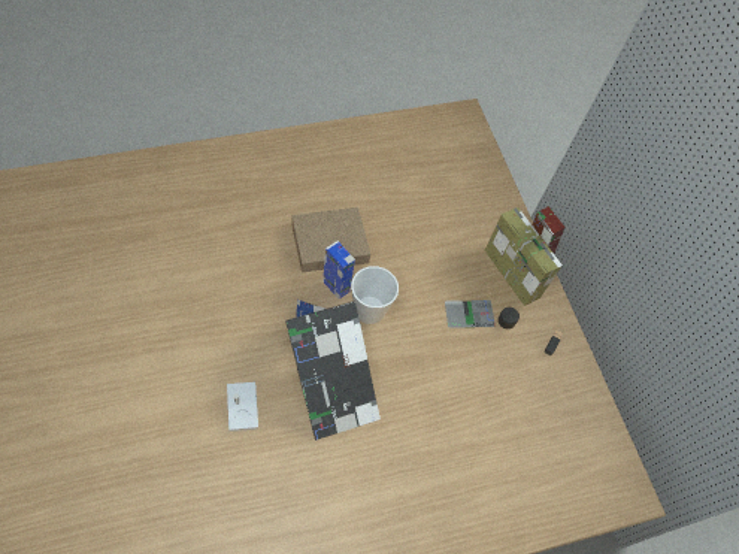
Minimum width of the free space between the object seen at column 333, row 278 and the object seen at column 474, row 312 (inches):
6.8 in
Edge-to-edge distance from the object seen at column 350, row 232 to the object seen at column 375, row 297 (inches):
2.4 in
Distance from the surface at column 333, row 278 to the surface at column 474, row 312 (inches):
10.3 in
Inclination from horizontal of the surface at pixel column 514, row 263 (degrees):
90 deg
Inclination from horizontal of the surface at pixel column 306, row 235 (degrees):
0 deg
